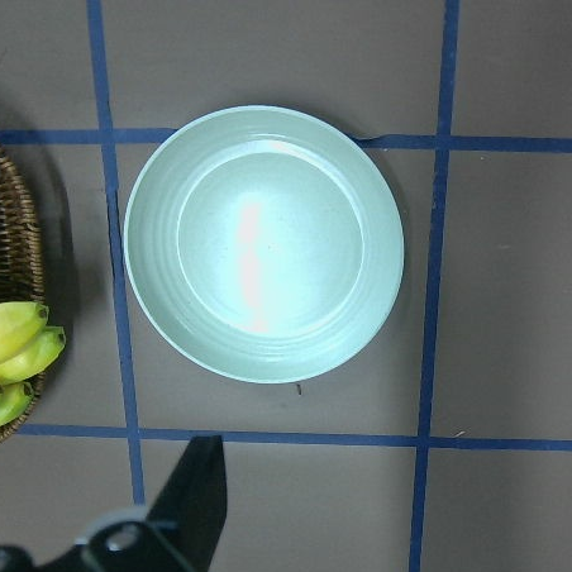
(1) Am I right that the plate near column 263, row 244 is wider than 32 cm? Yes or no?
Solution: no
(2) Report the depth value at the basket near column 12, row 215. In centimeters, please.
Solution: About 42.4 cm from the camera.
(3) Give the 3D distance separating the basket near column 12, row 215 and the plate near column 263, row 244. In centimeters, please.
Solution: Roughly 18.1 cm.
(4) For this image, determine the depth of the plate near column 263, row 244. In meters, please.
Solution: Roughly 0.433 m.
